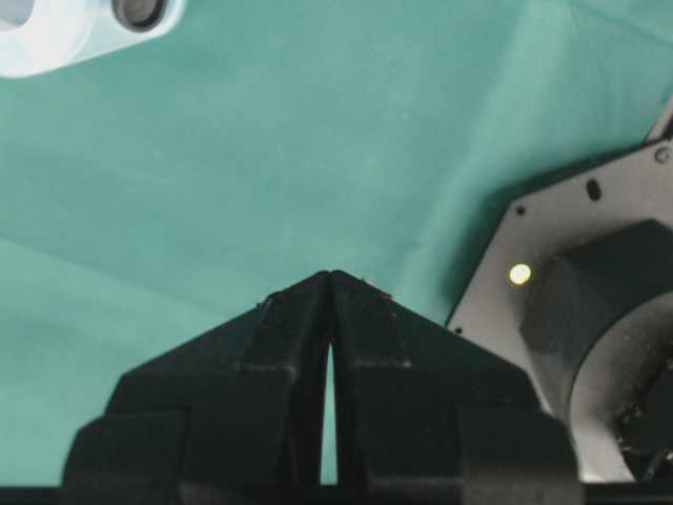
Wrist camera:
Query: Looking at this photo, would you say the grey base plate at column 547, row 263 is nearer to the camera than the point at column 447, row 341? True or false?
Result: False
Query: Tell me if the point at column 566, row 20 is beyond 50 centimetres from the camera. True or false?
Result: False
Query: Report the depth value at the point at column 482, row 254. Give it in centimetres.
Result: 39 centimetres
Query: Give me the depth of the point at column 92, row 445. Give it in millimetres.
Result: 79 millimetres
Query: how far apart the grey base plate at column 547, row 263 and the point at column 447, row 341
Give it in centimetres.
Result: 29 centimetres
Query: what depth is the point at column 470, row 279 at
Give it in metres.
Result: 0.39 metres
